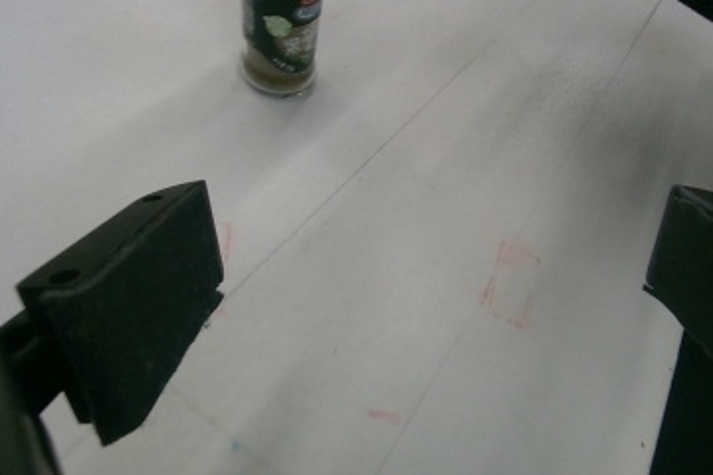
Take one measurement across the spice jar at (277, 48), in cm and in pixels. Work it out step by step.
Actual span ≈ 3.4 cm
Endpoints: (246, 48), (315, 48)
Span in pixels = 315 - 246 = 69 px
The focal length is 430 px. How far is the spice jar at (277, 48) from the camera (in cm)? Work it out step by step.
Distance = focal length × actual span / span in pixels = 430 × 3.4 / 69 = 21.2 cm
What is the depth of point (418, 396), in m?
0.19
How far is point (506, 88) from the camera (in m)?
0.30
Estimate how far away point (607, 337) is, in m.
0.23
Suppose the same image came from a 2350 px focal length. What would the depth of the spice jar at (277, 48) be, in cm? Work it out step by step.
Distance = focal length × actual span / span in pixels = 2350 × 3.4 / 69 = 115.8 cm
